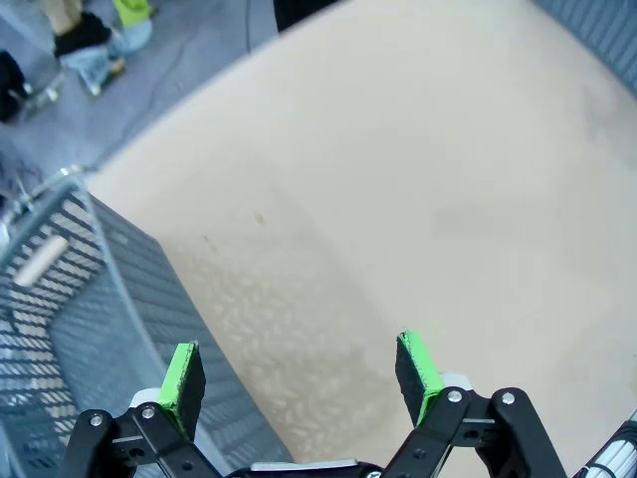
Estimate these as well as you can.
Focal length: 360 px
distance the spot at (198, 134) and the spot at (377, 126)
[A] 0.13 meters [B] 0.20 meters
[B]
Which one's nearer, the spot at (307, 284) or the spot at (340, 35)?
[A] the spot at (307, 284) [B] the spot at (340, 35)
[A]
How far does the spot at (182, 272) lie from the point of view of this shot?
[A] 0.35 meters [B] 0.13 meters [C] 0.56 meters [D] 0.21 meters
[A]
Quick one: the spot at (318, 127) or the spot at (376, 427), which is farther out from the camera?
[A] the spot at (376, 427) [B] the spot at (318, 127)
[B]
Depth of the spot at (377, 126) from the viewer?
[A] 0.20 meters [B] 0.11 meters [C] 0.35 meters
[C]
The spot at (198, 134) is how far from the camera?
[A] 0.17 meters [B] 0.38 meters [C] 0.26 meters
[B]
